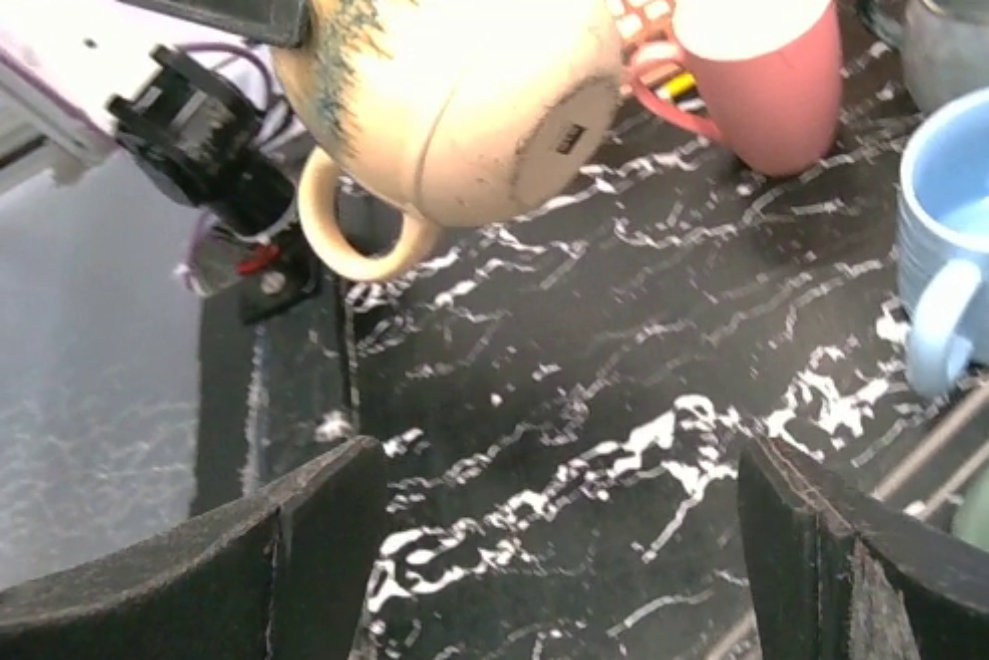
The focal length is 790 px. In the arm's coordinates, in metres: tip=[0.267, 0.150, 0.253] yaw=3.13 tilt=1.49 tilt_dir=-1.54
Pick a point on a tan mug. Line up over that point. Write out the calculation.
Tan mug: at (454, 79)
Going straight down, the gripper lands at: (731, 642)
Error right in the picture ≈ -0.030 m
Error up in the picture ≈ 0.114 m
Picture right, in the arm's axes = (cos(yaw), sin(yaw)) = (cos(3.13), sin(3.13)) = (-1.000, 0.012)
Picture up, in the arm's axes = (-sin(yaw), cos(yaw)) = (-0.012, -1.000)
Move = error right × picture right + error up × picture up = -0.030 × (-1.000, 0.012) + 0.114 × (-0.012, -1.000) = (0.029, -0.114) m
New position = tip + move = (0.267, 0.150) + (0.029, -0.114) = (0.296, 0.036) m
Distance to move = √(0.029² + (-0.114)²) = 0.118 m
Lined up to begin with (within 0.02 m)? 0.118 ≥ 0.02, so no
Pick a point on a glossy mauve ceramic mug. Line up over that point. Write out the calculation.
Glossy mauve ceramic mug: at (753, 25)
Going straight down, the gripper lands at: (731, 642)
Error right in the picture ≈ 0.047 m
Error up in the picture ≈ 0.296 m
Picture right, in the arm's axes = (cos(yaw), sin(yaw)) = (cos(3.13), sin(3.13)) = (-1.000, 0.012)
Picture up, in the arm's axes = (-sin(yaw), cos(yaw)) = (-0.012, -1.000)
Move = error right × picture right + error up × picture up = 0.047 × (-1.000, 0.012) + 0.296 × (-0.012, -1.000) = (-0.051, -0.295) m
New position = tip + move = (0.267, 0.150) + (-0.051, -0.295) = (0.216, -0.145) m
Distance to move = √((-0.051)² + (-0.295)²) = 0.299 m
Lined up to begin with (within 0.02 m)? 0.299 ≥ 0.02, so no
